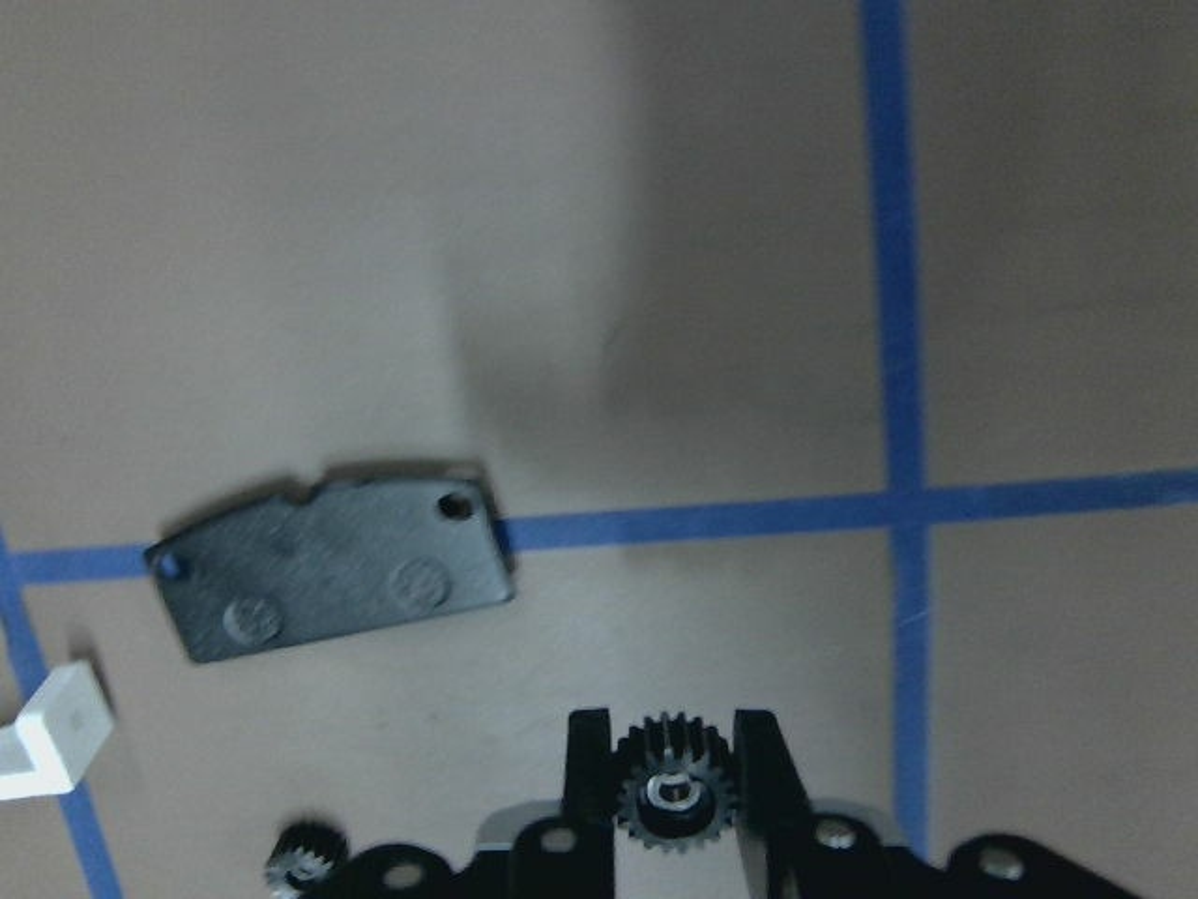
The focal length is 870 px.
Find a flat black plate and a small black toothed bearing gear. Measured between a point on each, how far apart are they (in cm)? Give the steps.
Flat black plate: at (336, 562), depth: about 21.9 cm
Small black toothed bearing gear: at (671, 811), depth: about 12.3 cm
Offset across the image: about 8.0 cm
Depth offset = 21.9 - 12.3 = 9.6 cm
Distance = sqrt(offset across the image^2 + depth offset^2) = sqrt(8.0^2 + 9.6^2) = 12.5 cm
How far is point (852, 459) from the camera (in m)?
0.220
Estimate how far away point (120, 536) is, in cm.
22.8
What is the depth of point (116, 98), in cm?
19.7
